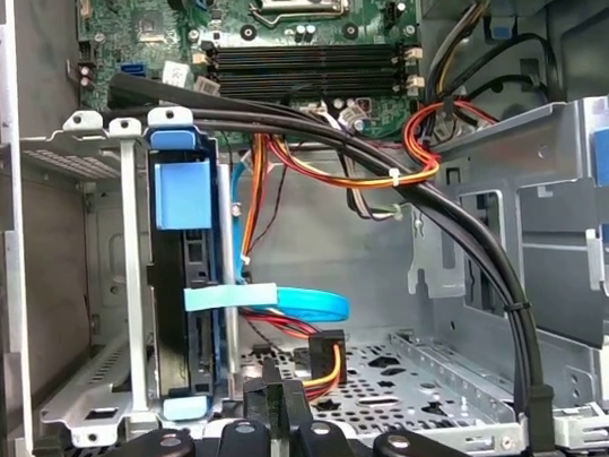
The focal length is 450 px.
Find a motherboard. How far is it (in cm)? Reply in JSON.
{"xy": [294, 24], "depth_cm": 32.4}
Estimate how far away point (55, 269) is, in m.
0.260
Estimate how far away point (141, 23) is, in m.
0.318
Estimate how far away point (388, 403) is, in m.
0.224
